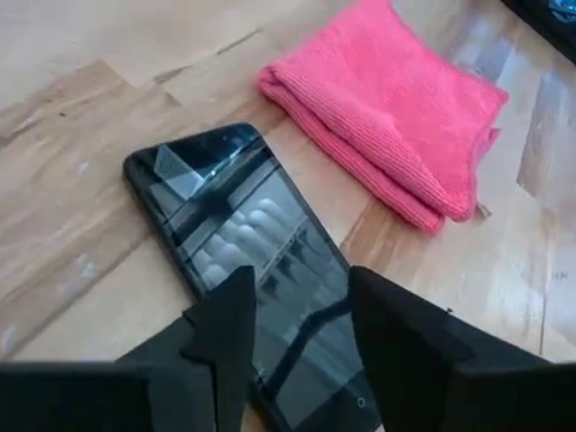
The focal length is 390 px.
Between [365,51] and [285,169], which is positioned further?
[365,51]

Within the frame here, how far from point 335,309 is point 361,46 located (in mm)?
196

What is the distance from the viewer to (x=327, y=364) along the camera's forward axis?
0.569ft

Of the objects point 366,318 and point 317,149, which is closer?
point 366,318

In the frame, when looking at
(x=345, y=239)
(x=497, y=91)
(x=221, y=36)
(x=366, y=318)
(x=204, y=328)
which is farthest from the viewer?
(x=497, y=91)

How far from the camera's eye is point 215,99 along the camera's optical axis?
0.772 feet

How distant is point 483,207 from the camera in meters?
0.293

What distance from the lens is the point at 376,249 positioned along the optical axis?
22.9cm

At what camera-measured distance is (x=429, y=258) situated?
0.245m

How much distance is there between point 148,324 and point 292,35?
0.810 feet

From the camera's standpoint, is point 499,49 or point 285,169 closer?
point 285,169

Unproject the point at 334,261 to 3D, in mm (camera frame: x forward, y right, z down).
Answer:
(203, 24, 23)

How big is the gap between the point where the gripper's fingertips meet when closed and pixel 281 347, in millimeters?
70

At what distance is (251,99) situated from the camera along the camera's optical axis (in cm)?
24.8

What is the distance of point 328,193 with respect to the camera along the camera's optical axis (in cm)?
23.4

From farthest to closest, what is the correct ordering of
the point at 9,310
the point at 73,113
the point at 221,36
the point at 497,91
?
the point at 497,91 > the point at 221,36 > the point at 73,113 > the point at 9,310

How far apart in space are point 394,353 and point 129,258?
0.126 meters

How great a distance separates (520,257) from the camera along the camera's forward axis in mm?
285

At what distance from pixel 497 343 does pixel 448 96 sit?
26.8cm

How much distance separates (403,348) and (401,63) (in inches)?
10.55

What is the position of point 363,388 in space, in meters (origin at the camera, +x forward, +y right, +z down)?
(0.175, 0.034, 0.078)

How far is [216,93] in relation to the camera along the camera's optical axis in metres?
0.239

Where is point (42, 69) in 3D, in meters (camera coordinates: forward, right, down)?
(0.194, -0.127, -0.076)

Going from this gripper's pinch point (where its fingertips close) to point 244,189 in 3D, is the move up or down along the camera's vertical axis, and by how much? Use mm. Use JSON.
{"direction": "up", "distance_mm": 34}

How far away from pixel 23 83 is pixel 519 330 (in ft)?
1.029

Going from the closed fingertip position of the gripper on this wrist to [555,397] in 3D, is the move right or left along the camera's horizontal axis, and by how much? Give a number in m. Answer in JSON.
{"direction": "right", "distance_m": 0.023}

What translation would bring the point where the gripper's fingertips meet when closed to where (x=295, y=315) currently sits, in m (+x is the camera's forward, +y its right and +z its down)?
(0.070, -0.002, 0.025)
